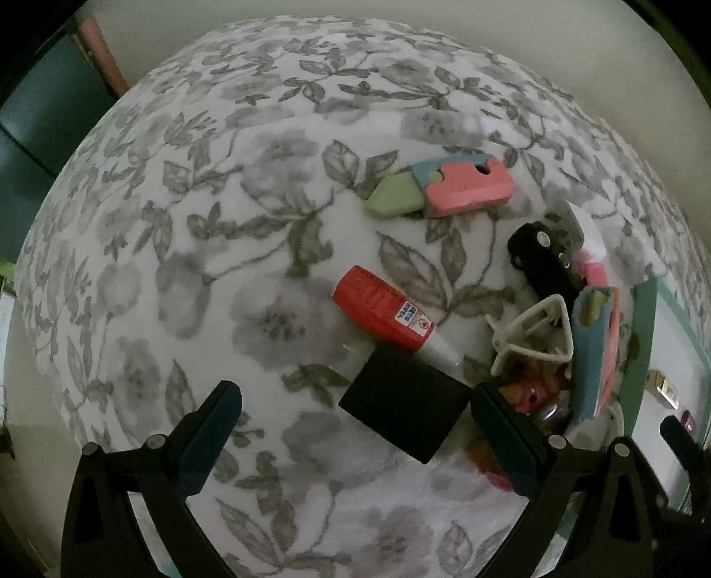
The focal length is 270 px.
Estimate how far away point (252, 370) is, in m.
0.145
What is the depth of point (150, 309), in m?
0.154
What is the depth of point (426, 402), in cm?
11.3
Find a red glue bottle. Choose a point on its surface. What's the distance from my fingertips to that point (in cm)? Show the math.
Where the fingertips would meet: pixel (353, 376), depth ≈ 13.1 cm
Red glue bottle: pixel (378, 307), depth ≈ 13.2 cm
Ahead = object depth - fingertip depth = 13.2 - 13.1 = 0.1 cm
Right of the fingertips ≈ 1.2 cm
Down from the fingertips ≈ -3.4 cm
Total distance = sqrt(ahead^2 + right^2 + down^2) = sqrt(0.1^2 + 1.2^2 + (-3.4)^2) = 3.6 cm
